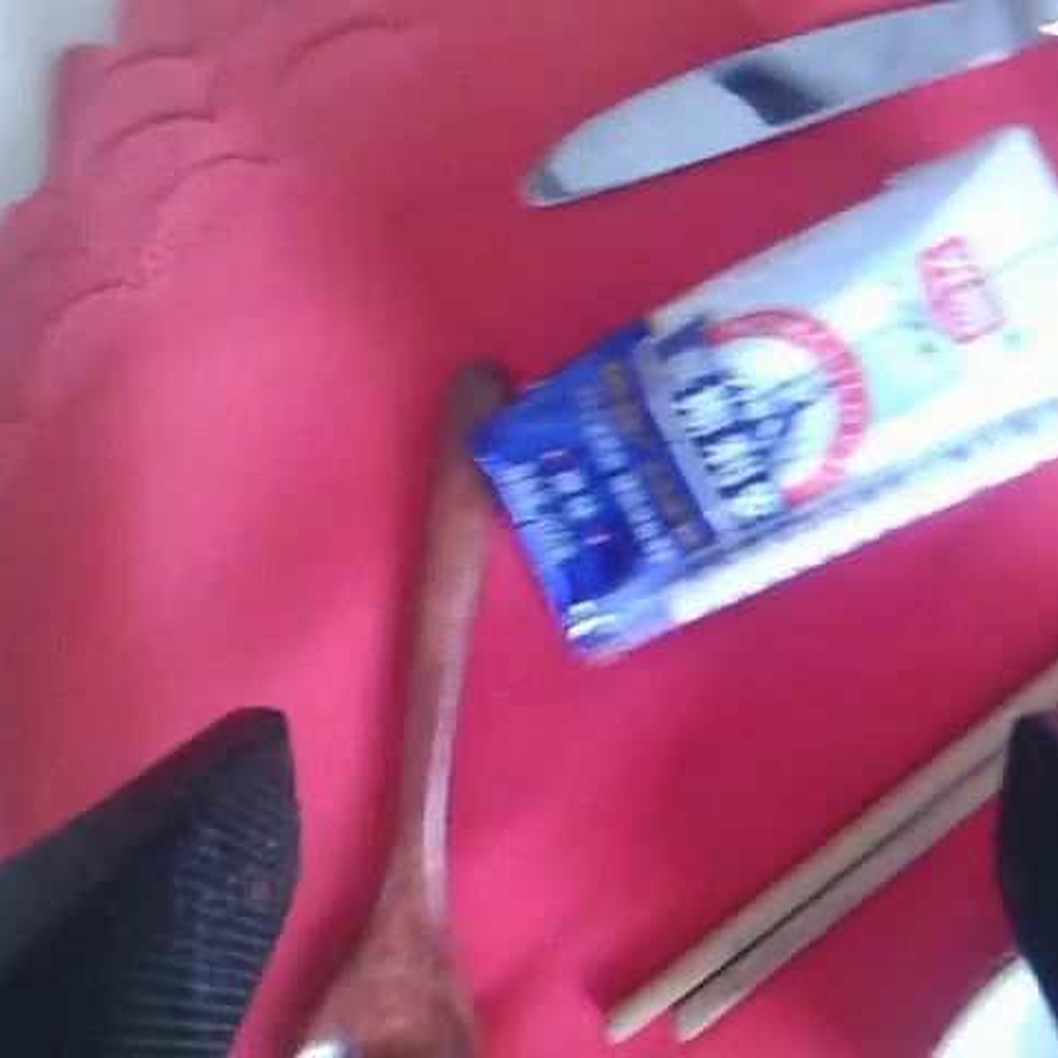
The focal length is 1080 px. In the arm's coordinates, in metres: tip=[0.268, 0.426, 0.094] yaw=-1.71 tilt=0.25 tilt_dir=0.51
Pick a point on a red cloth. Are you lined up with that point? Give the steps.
Red cloth: at (245, 285)
Going straight down, the gripper lands at: (705, 631)
Gap right in the picture ≈ -0.104 m
Gap up in the picture ≈ 0.056 m
Picture right, in the arm's axes = (cos(yaw), sin(yaw)) = (cos(-1.71), sin(-1.71)) = (-0.139, -0.990)
Picture up, in the arm's axes = (-sin(yaw), cos(yaw)) = (0.990, -0.139)
Move = gap right · picture right + gap up · picture up = -0.104 · (-0.139, -0.990) + 0.056 · (0.990, -0.139) = (0.070, 0.095) m
Goal = tip + move = (0.268, 0.426) + (0.070, 0.095) = (0.338, 0.521) m
Distance to move = √(0.070² + 0.095²) = 0.118 m
Lined up (within 0.02 m)? 0.118 ≥ 0.02, so no
